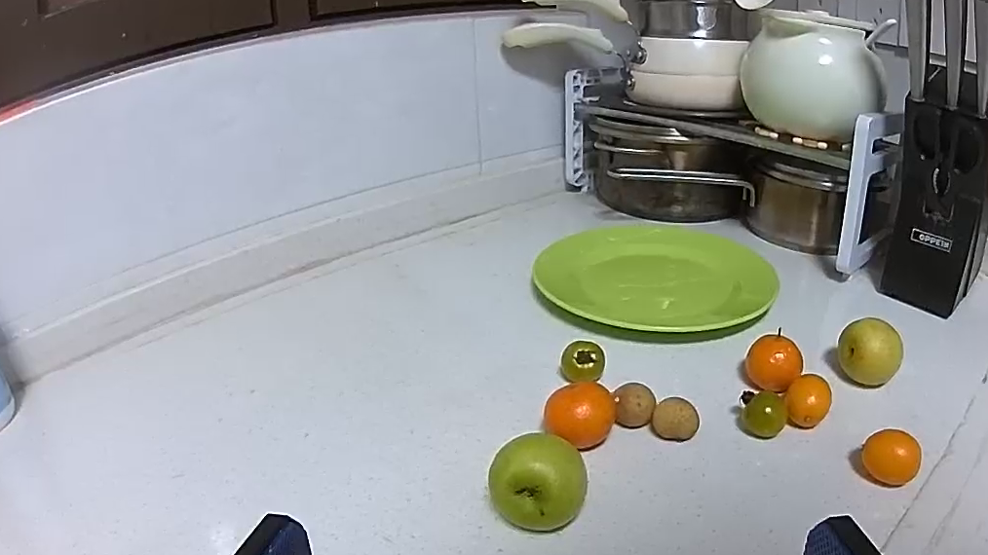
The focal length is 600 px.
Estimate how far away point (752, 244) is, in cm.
63.5
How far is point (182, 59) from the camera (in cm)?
43.5
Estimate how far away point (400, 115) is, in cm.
61.7
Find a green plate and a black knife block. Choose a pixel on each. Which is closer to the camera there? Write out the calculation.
Green plate: at (664, 279), depth ≈ 54.7 cm
Black knife block: at (945, 147), depth ≈ 41.7 cm
Comparison: 41.7 < 54.7
Closer: black knife block
